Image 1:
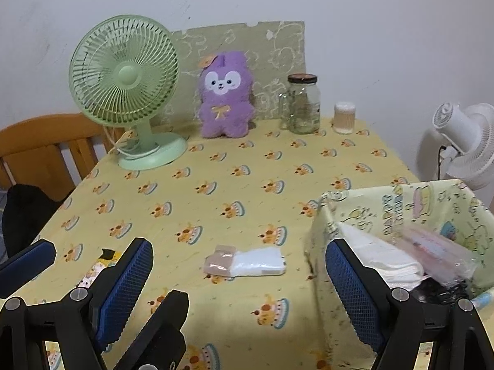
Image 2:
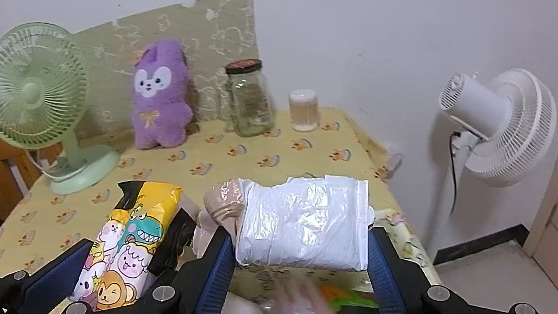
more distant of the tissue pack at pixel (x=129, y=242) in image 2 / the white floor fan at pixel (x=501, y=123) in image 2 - the white floor fan
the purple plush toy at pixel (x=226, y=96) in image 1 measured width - 12.5 cm
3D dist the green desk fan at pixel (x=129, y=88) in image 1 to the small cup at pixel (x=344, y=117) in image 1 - 48.9 cm
